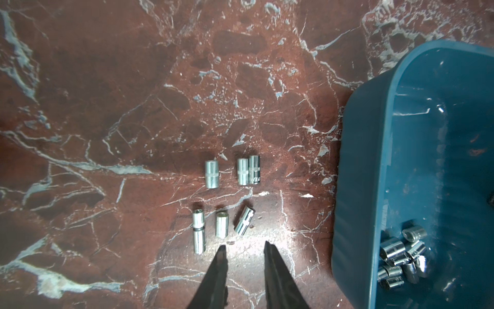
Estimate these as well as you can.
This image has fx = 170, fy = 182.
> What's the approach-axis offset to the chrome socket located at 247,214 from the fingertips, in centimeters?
6.4
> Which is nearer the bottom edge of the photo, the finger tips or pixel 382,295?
pixel 382,295
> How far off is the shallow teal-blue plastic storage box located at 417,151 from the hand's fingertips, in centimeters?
23.8
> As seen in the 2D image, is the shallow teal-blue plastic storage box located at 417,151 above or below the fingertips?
above
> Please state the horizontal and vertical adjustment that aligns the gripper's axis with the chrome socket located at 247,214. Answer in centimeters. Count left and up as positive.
[-0.1, -3.7]
